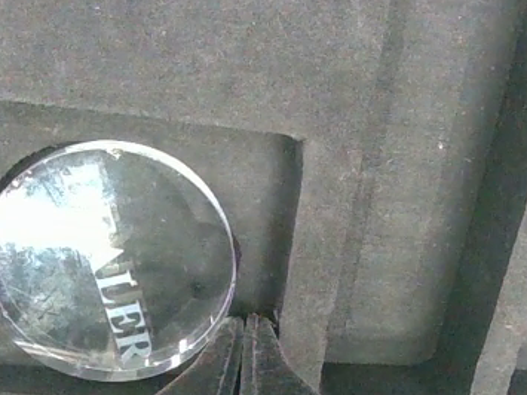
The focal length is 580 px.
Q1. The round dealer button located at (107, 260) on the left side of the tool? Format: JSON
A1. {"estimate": true}

